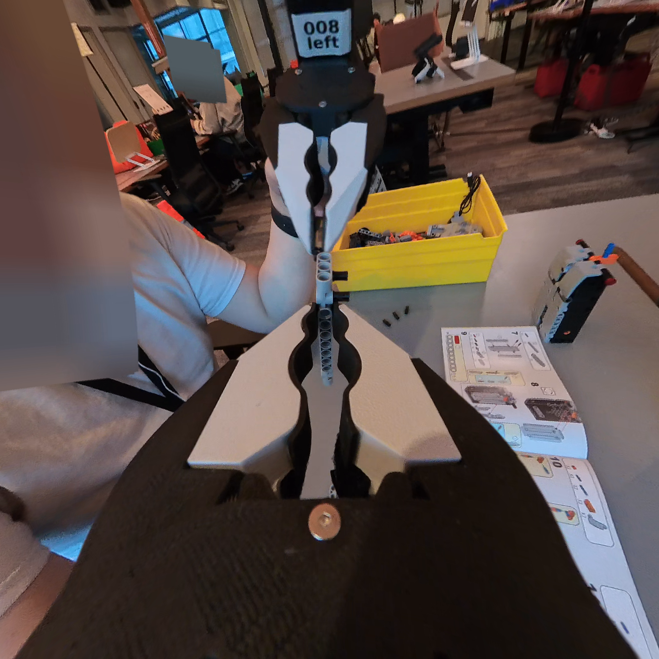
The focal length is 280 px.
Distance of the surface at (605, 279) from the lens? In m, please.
0.29
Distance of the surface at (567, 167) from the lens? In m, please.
2.05
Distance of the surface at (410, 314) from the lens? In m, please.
0.47
